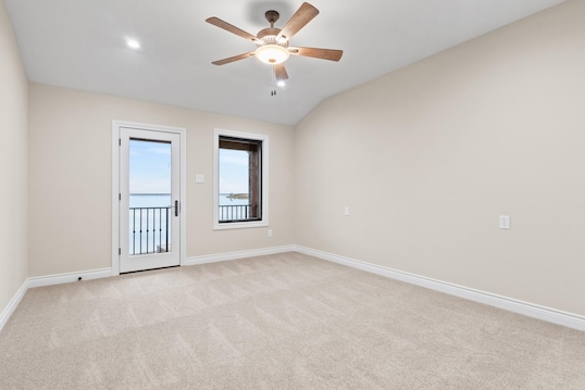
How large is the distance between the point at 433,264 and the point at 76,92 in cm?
495

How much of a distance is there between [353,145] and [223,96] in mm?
2122

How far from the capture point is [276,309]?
2.92 meters

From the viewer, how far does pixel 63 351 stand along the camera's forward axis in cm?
208

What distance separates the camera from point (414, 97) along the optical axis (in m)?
3.74

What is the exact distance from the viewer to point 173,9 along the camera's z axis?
261 centimetres

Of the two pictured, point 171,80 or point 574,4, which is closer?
point 574,4

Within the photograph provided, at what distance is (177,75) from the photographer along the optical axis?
3.82 meters

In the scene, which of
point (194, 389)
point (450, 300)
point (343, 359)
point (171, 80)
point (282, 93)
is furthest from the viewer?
point (282, 93)

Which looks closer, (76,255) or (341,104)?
(76,255)

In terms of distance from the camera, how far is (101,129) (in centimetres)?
389

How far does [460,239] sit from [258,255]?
126 inches

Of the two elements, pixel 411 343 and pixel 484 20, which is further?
pixel 484 20

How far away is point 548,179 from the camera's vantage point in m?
2.71

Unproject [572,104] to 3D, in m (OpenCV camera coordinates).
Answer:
(2.37, -0.76, 2.60)

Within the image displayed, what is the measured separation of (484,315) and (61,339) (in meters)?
3.66

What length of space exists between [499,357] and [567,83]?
234cm

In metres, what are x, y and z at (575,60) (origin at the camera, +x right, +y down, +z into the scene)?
(2.38, -1.13, 2.59)

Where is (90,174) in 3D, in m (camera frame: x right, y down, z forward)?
(-2.67, -0.27, 3.80)

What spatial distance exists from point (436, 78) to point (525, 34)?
0.84m

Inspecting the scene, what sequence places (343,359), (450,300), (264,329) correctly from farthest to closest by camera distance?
(450,300) → (264,329) → (343,359)

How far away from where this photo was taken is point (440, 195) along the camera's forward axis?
3.50 meters

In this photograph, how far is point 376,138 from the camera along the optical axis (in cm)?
423
